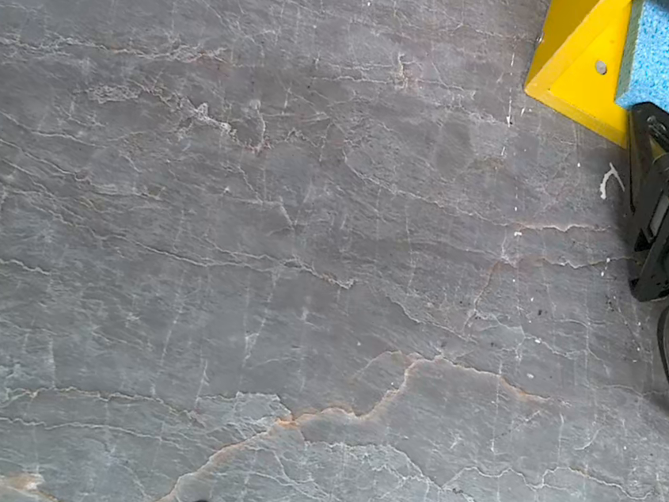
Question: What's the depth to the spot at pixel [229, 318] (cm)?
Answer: 27 cm

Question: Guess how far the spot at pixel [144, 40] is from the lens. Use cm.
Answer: 30 cm

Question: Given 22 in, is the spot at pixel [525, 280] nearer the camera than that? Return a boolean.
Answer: True

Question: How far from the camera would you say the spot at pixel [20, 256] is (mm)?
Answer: 271 mm

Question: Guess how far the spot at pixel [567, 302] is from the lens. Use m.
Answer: 0.29 m

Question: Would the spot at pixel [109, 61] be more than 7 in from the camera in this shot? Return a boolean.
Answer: True

